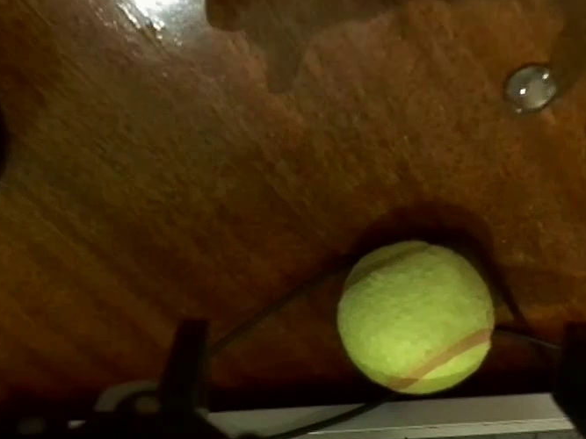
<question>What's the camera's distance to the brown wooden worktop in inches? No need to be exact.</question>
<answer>The depth is 11 inches.</answer>
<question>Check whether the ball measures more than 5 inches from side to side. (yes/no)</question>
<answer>no</answer>
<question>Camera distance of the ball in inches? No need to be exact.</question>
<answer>Around 10 inches.</answer>
